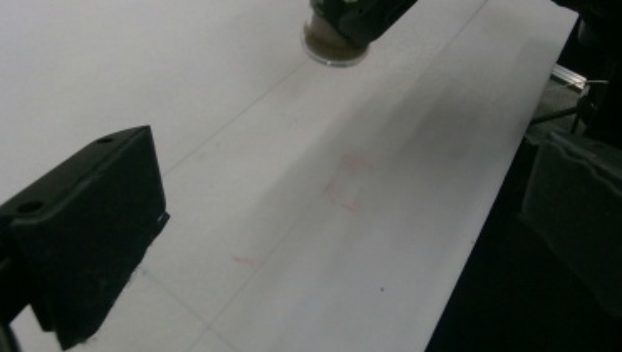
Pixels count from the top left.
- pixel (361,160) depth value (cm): 28.2
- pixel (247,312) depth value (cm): 20.9
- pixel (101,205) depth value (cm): 6.8
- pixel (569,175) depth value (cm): 7.4
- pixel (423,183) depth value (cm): 27.9
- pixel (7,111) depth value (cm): 25.9
